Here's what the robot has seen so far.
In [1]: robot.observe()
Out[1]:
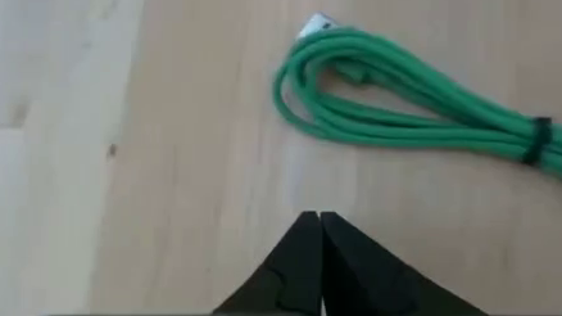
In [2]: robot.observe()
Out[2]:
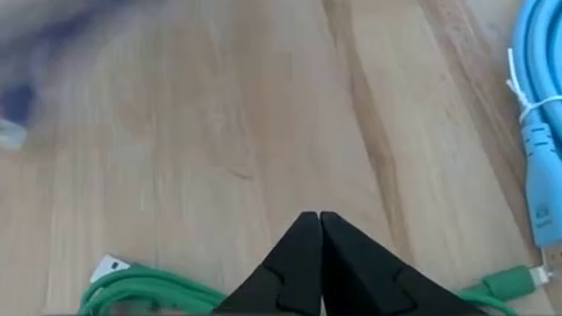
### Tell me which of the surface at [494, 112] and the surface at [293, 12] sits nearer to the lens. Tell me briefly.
The surface at [494, 112], I think.

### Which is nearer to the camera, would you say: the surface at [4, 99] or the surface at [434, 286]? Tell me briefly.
Pretty sure it's the surface at [434, 286].

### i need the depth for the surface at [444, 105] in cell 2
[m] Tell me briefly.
About 0.185 meters from the camera.

